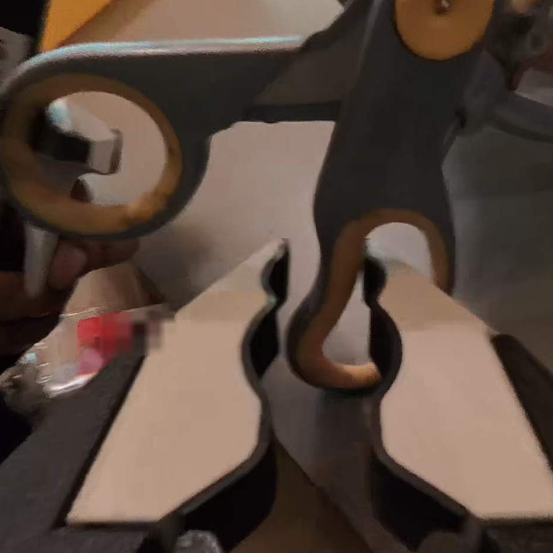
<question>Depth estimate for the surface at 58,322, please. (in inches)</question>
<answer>8.6 inches.</answer>
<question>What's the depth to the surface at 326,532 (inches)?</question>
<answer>5.2 inches.</answer>
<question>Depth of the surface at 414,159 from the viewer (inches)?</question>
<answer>3.7 inches.</answer>
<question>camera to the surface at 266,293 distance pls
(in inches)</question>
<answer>4.3 inches.</answer>
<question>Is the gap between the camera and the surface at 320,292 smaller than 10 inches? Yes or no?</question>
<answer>Yes.</answer>
